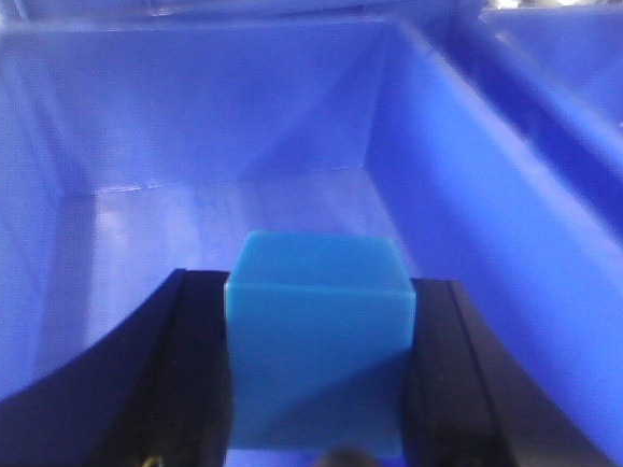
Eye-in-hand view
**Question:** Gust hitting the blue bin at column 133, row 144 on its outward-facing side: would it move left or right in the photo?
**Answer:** Right

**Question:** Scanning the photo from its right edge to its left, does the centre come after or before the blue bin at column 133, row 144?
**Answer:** Before

